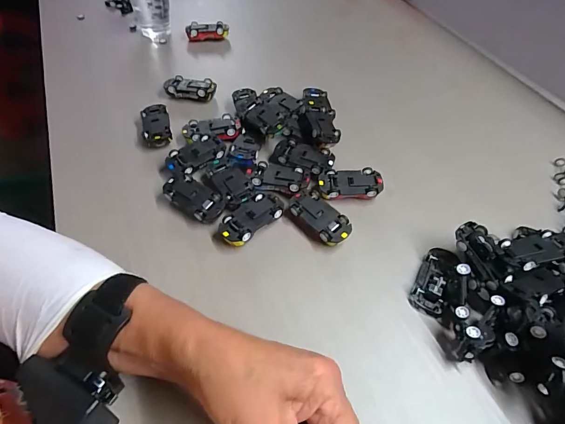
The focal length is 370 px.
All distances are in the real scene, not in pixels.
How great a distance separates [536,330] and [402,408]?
0.108m

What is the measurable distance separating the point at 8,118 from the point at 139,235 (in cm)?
150.3

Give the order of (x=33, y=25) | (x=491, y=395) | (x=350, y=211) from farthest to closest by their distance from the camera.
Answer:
(x=33, y=25)
(x=350, y=211)
(x=491, y=395)

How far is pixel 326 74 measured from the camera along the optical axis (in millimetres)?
789

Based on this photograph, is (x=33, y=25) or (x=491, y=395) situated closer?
(x=491, y=395)

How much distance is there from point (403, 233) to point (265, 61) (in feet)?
2.152

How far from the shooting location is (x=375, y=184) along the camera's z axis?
36.7 cm

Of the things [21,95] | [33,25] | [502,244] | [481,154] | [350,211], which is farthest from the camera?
[21,95]

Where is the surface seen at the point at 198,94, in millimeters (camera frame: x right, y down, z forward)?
(-104, -145, 452)

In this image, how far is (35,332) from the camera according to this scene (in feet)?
0.788

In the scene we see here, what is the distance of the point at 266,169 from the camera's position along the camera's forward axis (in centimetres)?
37.5

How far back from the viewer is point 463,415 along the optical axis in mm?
264

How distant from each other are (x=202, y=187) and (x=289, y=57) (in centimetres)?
58.9

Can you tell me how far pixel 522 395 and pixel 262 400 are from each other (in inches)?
8.31

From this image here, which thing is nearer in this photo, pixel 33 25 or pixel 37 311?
pixel 37 311

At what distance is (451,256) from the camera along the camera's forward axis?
0.331 m

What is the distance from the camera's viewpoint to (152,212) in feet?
1.173

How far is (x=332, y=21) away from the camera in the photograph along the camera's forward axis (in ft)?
2.485

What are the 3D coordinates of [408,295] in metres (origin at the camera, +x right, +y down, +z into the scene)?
(0.109, 0.072, 0.315)

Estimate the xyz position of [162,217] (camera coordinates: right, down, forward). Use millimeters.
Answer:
(-116, 5, 355)

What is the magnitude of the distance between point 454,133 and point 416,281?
1.138 feet

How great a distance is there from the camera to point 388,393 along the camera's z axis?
0.270 m
